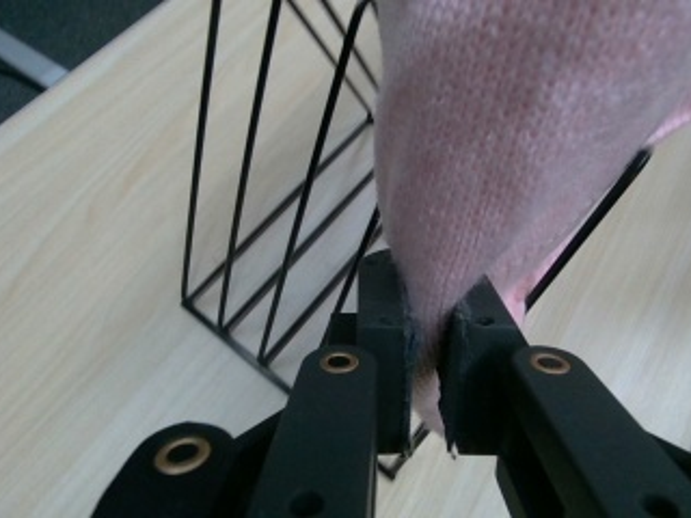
<question>What's the depth to pixel (493, 203) in inches? Use a full sentence.</question>
<answer>The depth at pixel (493, 203) is 3.0 inches.</answer>
<question>What's the depth to pixel (625, 210) in inches? Use a full sentence.</question>
<answer>The depth at pixel (625, 210) is 12.5 inches.</answer>
<question>What's the depth to pixel (469, 491) in inches? Use a full sentence.</question>
<answer>The depth at pixel (469, 491) is 9.8 inches.</answer>
<question>What's the depth to pixel (18, 342) in inches? Use a full sentence.</question>
<answer>The depth at pixel (18, 342) is 11.5 inches.</answer>
<question>What's the depth to pixel (409, 268) in inches? Use a full sentence.</question>
<answer>The depth at pixel (409, 268) is 3.6 inches.</answer>
